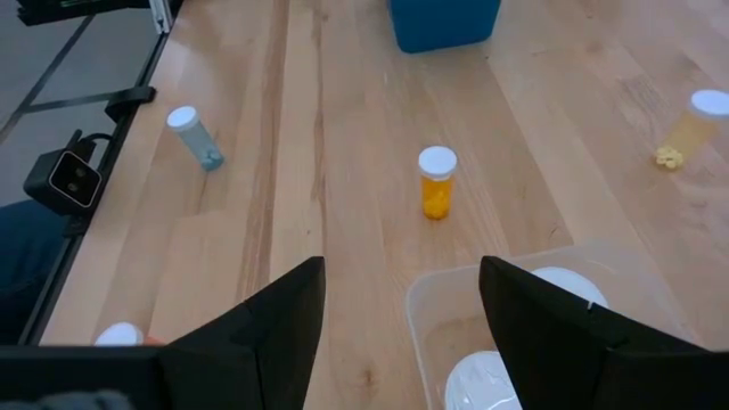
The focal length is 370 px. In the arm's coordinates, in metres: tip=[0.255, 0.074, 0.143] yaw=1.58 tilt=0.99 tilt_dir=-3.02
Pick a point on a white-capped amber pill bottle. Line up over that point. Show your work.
White-capped amber pill bottle: at (436, 160)
Going straight down, the gripper lands at: (422, 375)
Offset right in the picture ≈ 0.022 m
Offset up in the picture ≈ 0.126 m
Picture right, in the arm's axes = (cos(yaw), sin(yaw)) = (cos(1.58), sin(1.58)) = (-0.009, 1.000)
Picture up, in the arm's axes = (-sin(yaw), cos(yaw)) = (-1.000, -0.009)
Move = offset right · picture right + offset up · picture up = 0.022 · (-0.009, 1.000) + 0.126 · (-1.000, -0.009) = (-0.126, 0.021) m
New position = tip + move = (0.255, 0.074) + (-0.126, 0.021) = (0.129, 0.095) m
Length of the move = √((-0.126)² + 0.021²) = 0.128 m
Lined up before the move (within 0.02 m)? 0.128 ≥ 0.02, so no
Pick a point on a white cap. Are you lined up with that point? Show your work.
White cap: at (710, 100)
Going straight down, the gripper lands at: (422, 375)
Offset right in the picture ≈ 0.211 m
Offset up in the picture ≈ 0.158 m
Picture right, in the arm's axes = (cos(yaw), sin(yaw)) = (cos(1.58), sin(1.58)) = (-0.009, 1.000)
Picture up, in the arm's axes = (-sin(yaw), cos(yaw)) = (-1.000, -0.009)
Move = offset right · picture right + offset up · picture up = 0.211 · (-0.009, 1.000) + 0.158 · (-1.000, -0.009) = (-0.160, 0.210) m
New position = tip + move = (0.255, 0.074) + (-0.160, 0.210) = (0.095, 0.284) m
Length of the move = √((-0.160)² + 0.210²) = 0.264 m
Lined up (within 0.02 m)? 0.264 ≥ 0.02, so no
